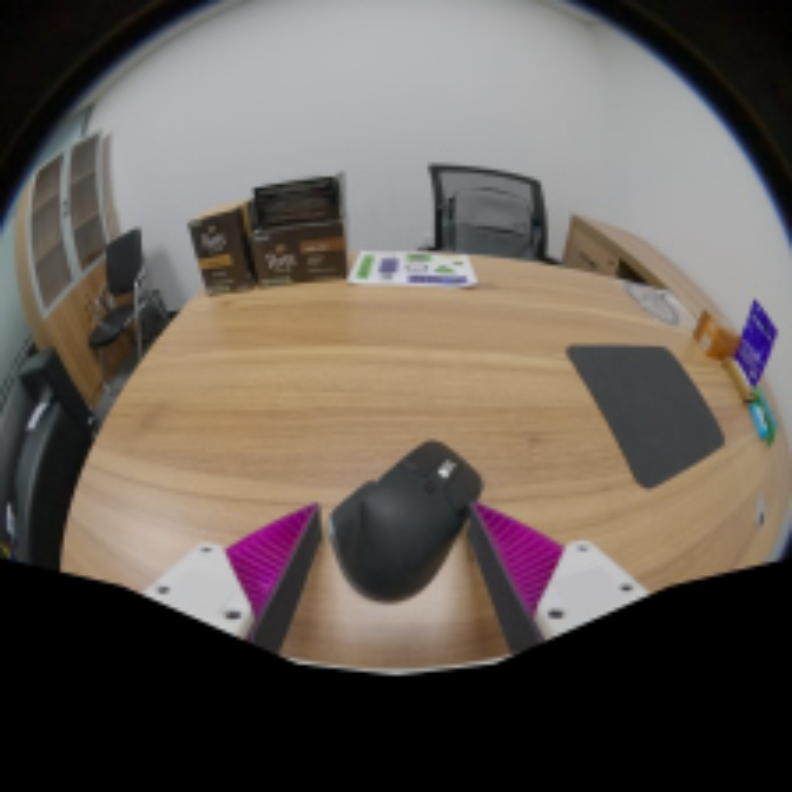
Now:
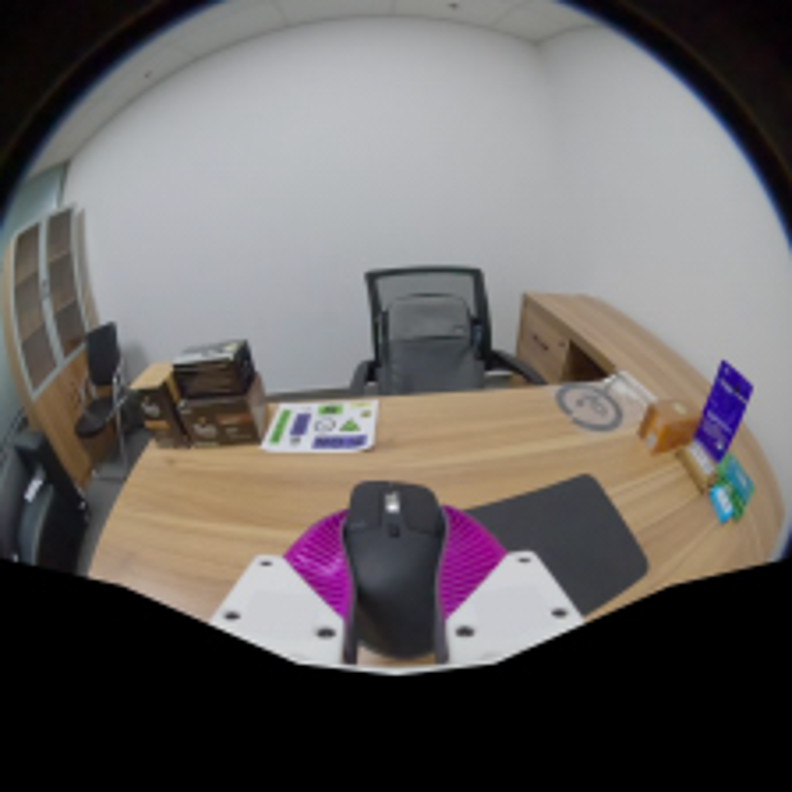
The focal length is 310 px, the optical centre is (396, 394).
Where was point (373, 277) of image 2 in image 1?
[436, 170]
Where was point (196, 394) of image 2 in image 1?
[276, 221]
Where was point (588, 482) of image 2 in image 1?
[665, 353]
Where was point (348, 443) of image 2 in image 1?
[447, 281]
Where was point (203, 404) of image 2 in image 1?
[285, 229]
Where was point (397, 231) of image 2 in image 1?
[450, 141]
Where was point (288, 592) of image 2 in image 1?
on the gripper
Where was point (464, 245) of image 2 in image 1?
[515, 164]
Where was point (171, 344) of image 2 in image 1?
hidden
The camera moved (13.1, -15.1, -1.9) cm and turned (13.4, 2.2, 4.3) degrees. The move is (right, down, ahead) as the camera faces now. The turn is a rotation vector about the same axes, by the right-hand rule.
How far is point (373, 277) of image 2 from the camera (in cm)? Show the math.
Same point in image 1: (436, 170)
Lens distortion: too large to triangulate
Depth ≈ 100.6 cm
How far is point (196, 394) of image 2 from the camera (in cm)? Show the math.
Same point in image 1: (276, 221)
Lens distortion: too large to triangulate
Depth ≈ 44.7 cm
